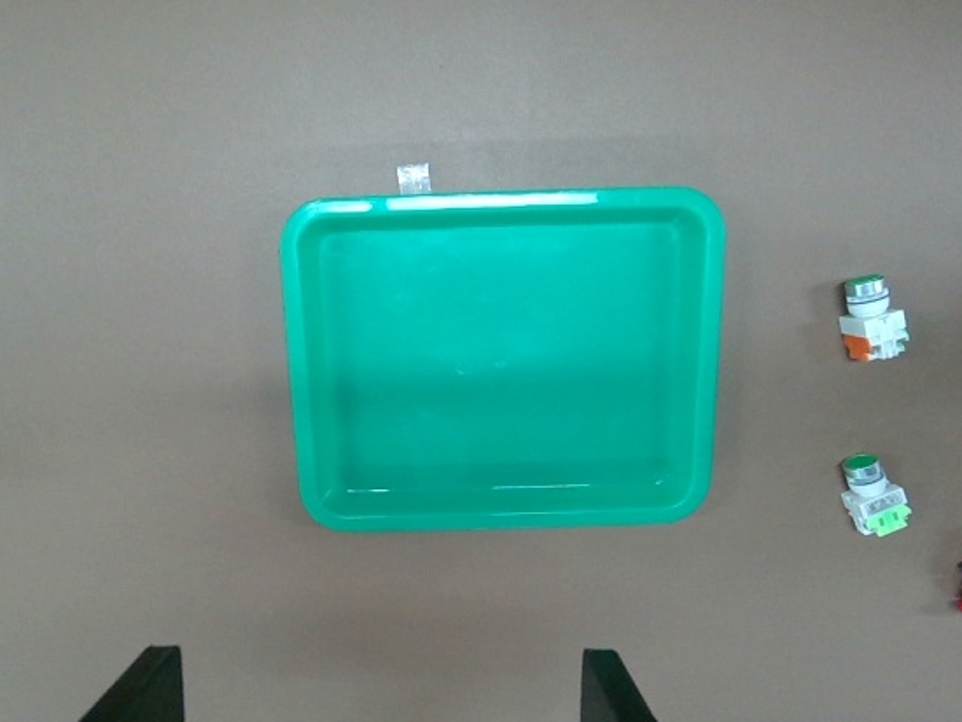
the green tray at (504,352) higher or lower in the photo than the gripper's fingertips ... Higher
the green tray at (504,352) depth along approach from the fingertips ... 39.1 cm
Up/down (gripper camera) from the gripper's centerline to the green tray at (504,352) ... Up
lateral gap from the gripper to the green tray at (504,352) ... 7.2 cm to the right
